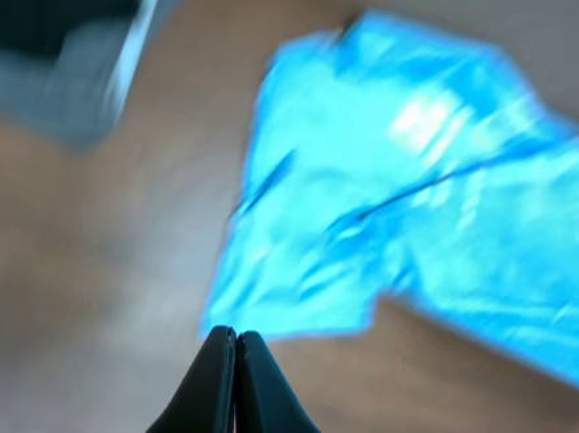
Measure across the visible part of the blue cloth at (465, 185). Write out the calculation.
True span ~ 32.6 cm
Opposite edges: (440, 317), (492, 46)
Span in pixels = sqrt((492 - 440)**2 + (317 - 46)**2) = 276 px
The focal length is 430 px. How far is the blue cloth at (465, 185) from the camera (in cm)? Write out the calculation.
Distance from the camera = focal length * true span / span in pixels = 430 * 32.6 / 276 = 50.8 cm
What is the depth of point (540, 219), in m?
0.531
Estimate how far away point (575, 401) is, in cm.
57.6
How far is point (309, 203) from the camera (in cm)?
49.6
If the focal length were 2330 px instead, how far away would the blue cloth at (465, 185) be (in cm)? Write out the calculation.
Distance from the camera = focal length * true span / span in pixels = 2330 * 32.6 / 276 = 275.2 cm
